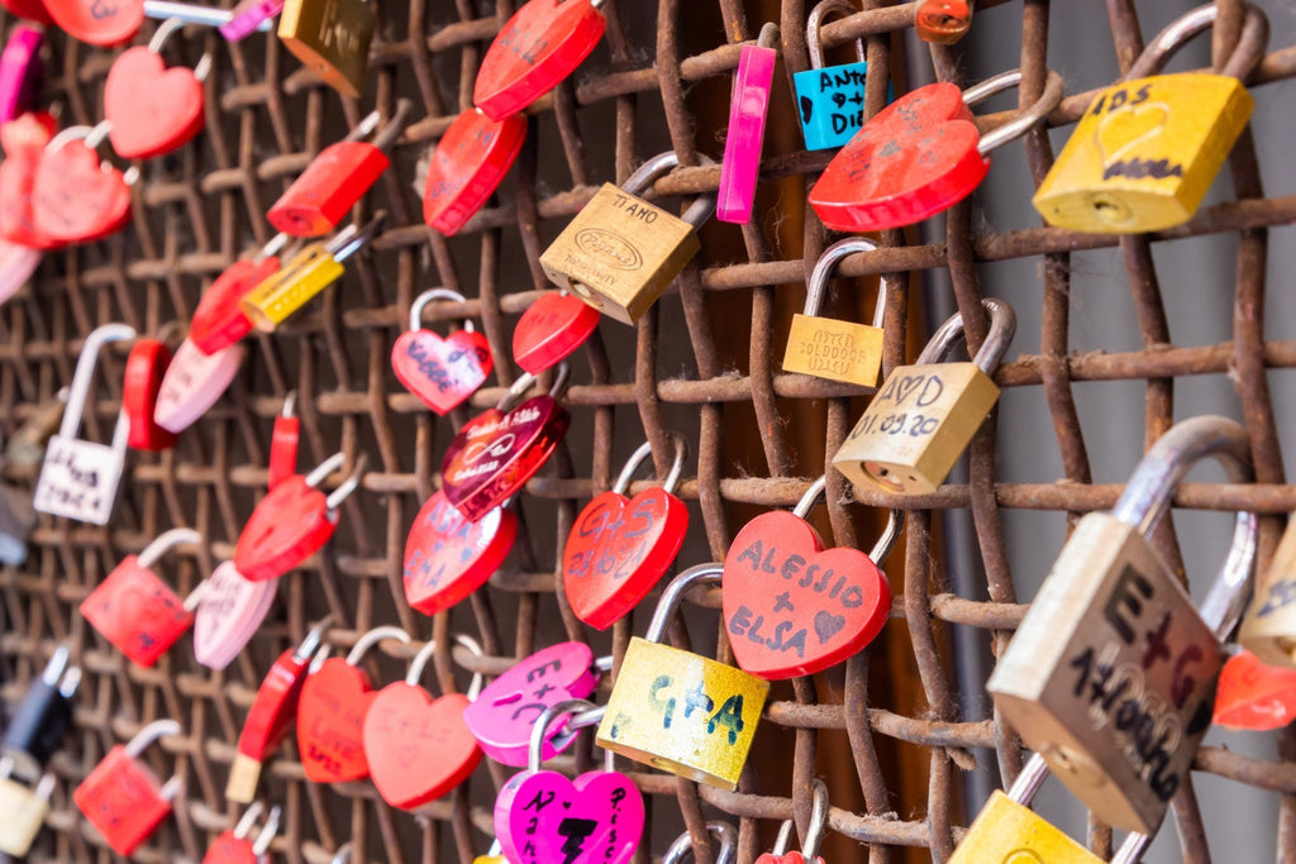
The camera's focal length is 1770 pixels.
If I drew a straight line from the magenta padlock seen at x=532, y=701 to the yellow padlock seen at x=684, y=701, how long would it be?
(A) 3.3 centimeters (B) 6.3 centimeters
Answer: (B) 6.3 centimeters
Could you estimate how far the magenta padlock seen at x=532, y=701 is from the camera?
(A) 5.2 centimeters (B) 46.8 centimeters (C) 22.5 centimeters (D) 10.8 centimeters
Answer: (B) 46.8 centimeters
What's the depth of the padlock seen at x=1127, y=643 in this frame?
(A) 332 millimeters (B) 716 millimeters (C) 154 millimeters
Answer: (A) 332 millimeters
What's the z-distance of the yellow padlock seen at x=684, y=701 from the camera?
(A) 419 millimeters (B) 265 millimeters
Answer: (A) 419 millimeters
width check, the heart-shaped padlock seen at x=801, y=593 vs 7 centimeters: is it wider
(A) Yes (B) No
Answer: (B) No
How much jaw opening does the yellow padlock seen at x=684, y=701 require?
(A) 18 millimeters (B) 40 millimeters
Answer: (B) 40 millimeters
